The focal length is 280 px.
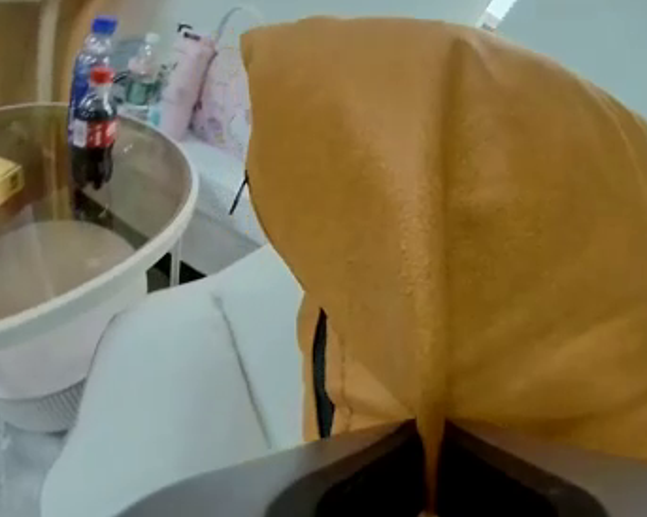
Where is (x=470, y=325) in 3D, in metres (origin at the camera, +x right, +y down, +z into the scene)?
(0.049, 0.023, 0.085)

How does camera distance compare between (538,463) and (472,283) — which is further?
(472,283)

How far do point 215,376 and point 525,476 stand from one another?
348 mm

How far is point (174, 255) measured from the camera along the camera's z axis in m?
0.47

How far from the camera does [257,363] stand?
35.8 cm

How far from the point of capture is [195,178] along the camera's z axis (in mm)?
518

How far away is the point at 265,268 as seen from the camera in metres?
0.41

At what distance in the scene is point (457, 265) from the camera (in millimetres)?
88

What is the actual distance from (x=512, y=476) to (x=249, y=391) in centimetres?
33.8

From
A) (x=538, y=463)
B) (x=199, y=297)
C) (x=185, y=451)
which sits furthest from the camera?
(x=199, y=297)

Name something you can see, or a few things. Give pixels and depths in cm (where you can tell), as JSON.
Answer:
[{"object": "cola bottle", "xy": [93, 134]}, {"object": "tub", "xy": [42, 370]}, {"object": "cushion", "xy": [512, 223], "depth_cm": 8.2}]

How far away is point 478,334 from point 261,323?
0.33 m

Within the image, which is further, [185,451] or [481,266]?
[185,451]

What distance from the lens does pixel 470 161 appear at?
0.292 ft

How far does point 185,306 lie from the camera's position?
1.198ft

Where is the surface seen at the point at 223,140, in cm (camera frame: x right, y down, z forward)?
(-25.6, -28.9, 71.4)

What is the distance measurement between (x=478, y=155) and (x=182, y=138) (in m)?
0.80

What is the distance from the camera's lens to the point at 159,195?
0.55 metres
